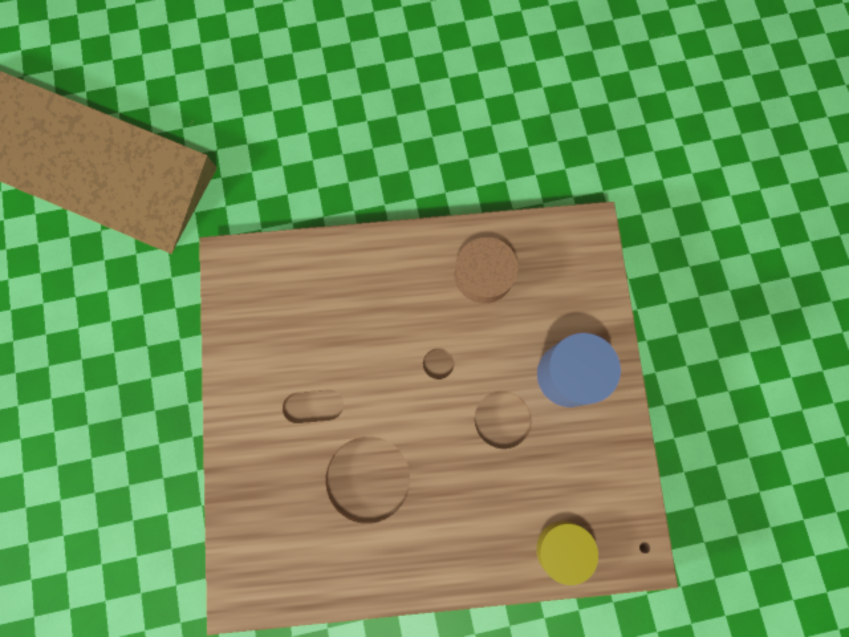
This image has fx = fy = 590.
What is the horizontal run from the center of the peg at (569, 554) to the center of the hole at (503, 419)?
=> 2.3 inches.
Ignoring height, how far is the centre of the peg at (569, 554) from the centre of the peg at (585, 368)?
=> 2.8 inches.
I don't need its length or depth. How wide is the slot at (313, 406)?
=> 0.5 inches.
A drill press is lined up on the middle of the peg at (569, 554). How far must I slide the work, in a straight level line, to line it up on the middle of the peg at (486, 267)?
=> 4.8 inches.
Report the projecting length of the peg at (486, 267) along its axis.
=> 0.5 inches.
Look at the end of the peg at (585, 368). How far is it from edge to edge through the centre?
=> 1.1 inches.
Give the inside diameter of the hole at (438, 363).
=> 0.5 inches.
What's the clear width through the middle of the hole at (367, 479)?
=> 1.4 inches.
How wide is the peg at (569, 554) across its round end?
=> 0.9 inches.
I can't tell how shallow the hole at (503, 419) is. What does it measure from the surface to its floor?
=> 0.2 inches.
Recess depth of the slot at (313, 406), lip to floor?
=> 0.2 inches.
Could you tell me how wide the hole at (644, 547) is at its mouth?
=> 0.2 inches.
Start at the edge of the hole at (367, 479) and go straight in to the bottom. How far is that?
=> 0.2 inches.
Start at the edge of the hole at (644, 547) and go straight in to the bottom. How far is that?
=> 0.3 inches.
